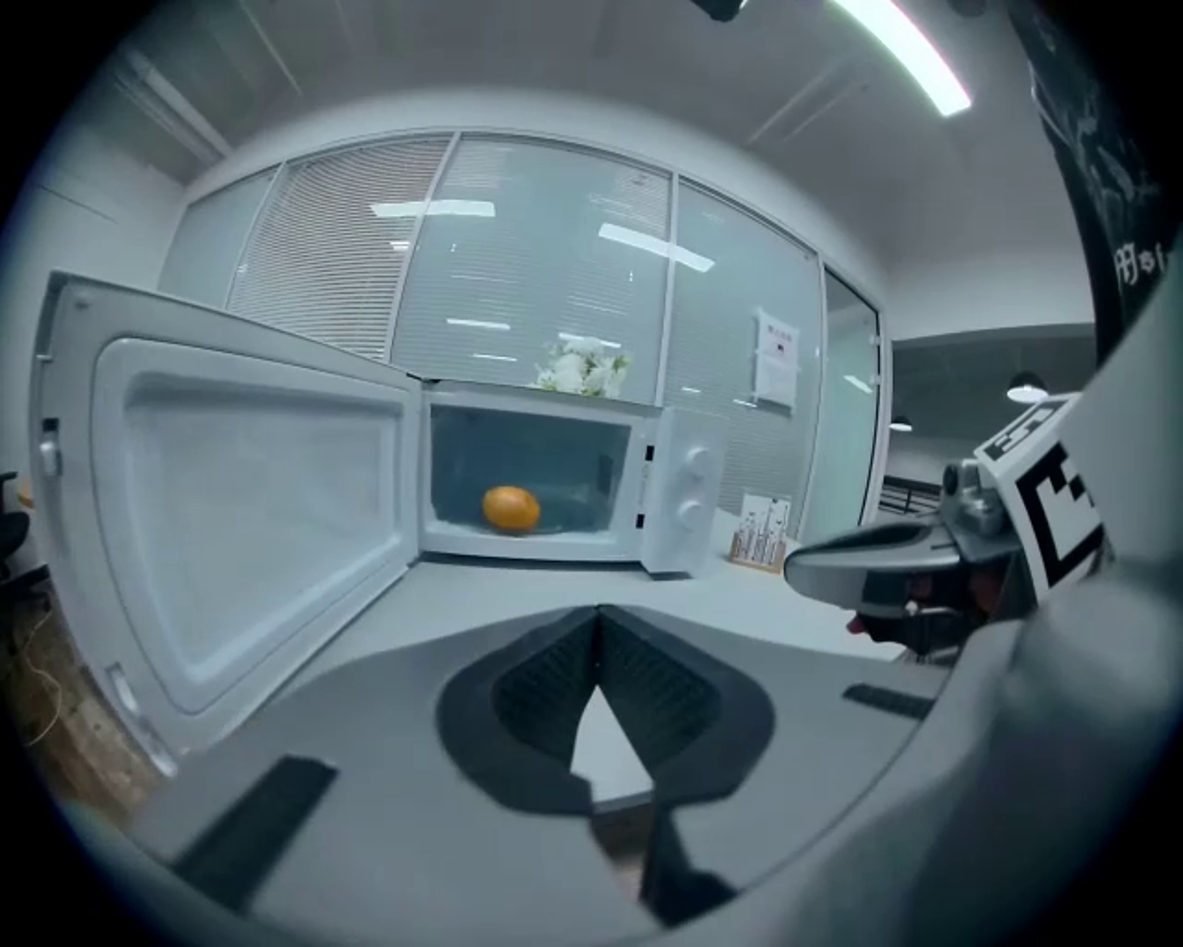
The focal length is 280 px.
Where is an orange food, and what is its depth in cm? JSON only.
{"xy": [511, 507], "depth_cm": 37.8}
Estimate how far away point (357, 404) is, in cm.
21.2
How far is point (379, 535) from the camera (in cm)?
26.6
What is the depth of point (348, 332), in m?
0.811
